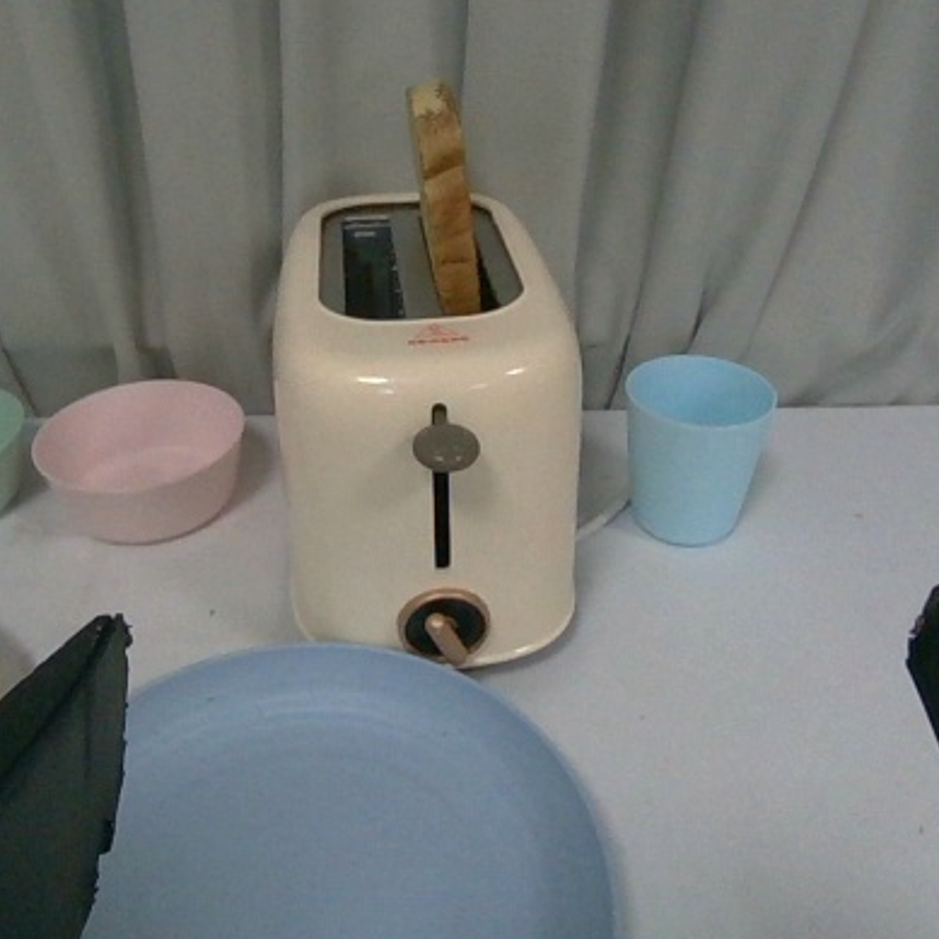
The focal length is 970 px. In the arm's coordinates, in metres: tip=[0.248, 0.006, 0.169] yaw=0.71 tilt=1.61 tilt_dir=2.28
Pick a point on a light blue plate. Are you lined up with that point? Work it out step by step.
Light blue plate: at (341, 819)
Where the gripper would land, going straight down: below the picture
Error right in the picture ≈ -0.039 m
Error up in the picture ≈ 0.174 m
Picture right, in the arm's axes = (cos(yaw), sin(yaw)) = (cos(0.71), sin(0.71)) = (0.758, 0.652)
Picture up, in the arm's axes = (-sin(yaw), cos(yaw)) = (-0.652, 0.758)
Move = error right × picture right + error up × picture up = -0.039 × (0.758, 0.652) + 0.174 × (-0.652, 0.758) = (-0.143, 0.106) m
Goal = tip + move = (0.248, 0.006) + (-0.143, 0.106) = (0.105, 0.112) m
Length of the move = √((-0.143)² + 0.106²) = 0.178 m
Lined up (within 0.02 m)? 0.178 ≥ 0.02, so no
